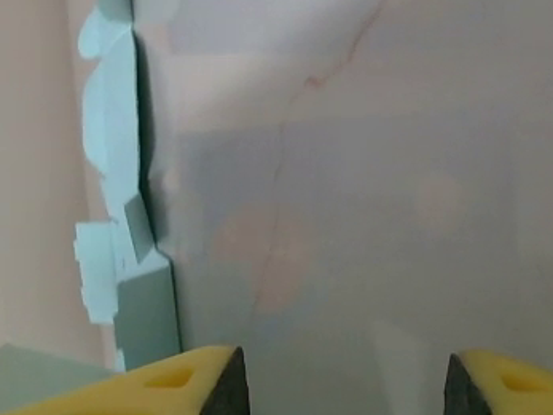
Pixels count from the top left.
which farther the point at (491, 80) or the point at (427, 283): point at (427, 283)
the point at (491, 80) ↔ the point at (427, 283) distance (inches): 2
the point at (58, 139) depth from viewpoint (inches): 32
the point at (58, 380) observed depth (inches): 9
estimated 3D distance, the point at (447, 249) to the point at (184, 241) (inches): 9
